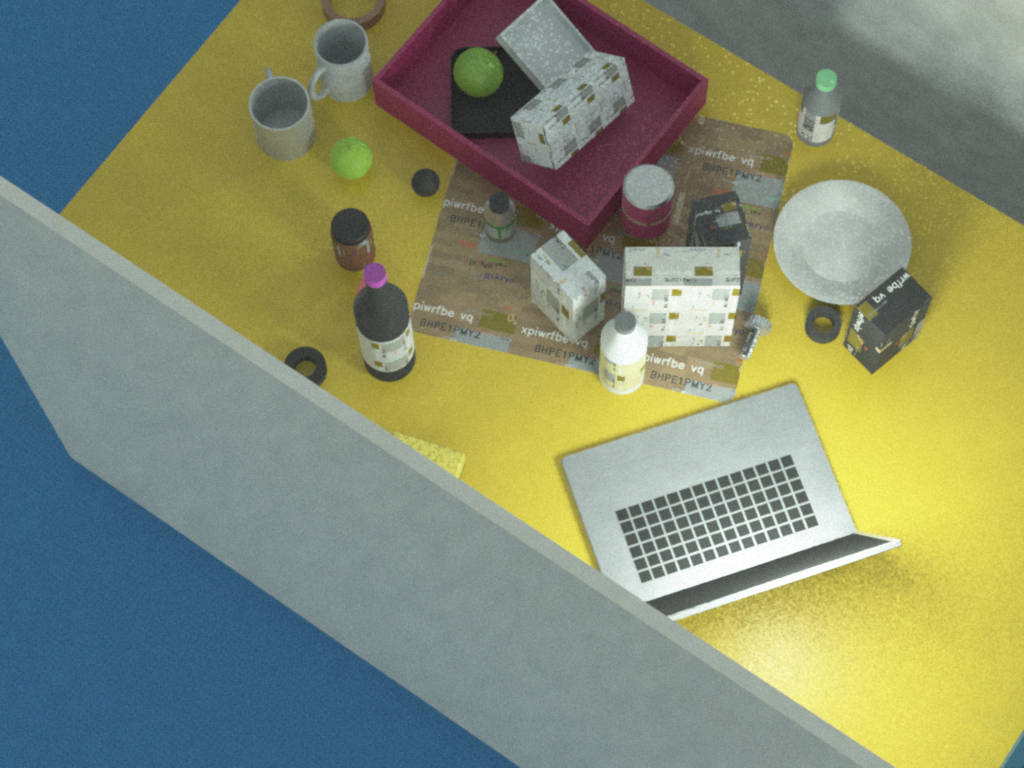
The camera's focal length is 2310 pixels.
How far off is the bottle at (500, 218) from whoever took this picture?
A) 1.57m
B) 2.29m
C) 3.35m
D) 4.89m
C)
What's the camera's distance to the box at (682, 293)?
A) 2.19m
B) 3.17m
B)
What's the distance to the can at (647, 201) from the camera position?
A) 1.59m
B) 2.30m
C) 3.32m
D) 4.78m
C)
Check whether the distance from the camera to the spot at (695, 305) is below 6.9m.
A) Yes
B) No
A)
Compute the depth of the spot at (621, 445) in camera coordinates.
A) 6.97m
B) 31.36m
C) 3.29m
D) 14.78m
C)
What is the distance between the camera and the spot at (809, 130)?
A) 19.03m
B) 10.74m
C) 3.42m
D) 6.07m
C)
Would you say the spot at (904, 258) or the spot at (333, 669) is farther from the camera?
A) the spot at (333, 669)
B) the spot at (904, 258)
A)
Please tell me the depth of the spot at (570, 402) as seen from the camera.
A) 3.32m
B) 6.37m
C) 1.73m
A)
